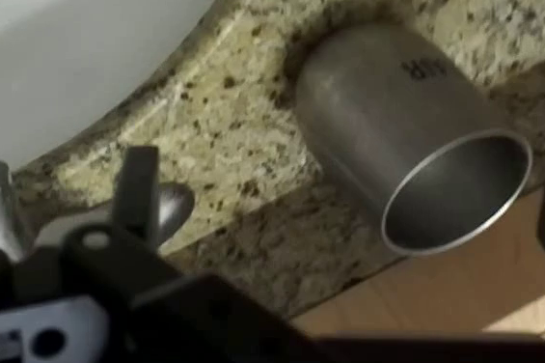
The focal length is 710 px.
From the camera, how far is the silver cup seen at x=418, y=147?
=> About 0.305 m.
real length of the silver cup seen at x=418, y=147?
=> About 0.123 m.
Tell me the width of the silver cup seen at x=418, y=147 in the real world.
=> About 0.078 m.
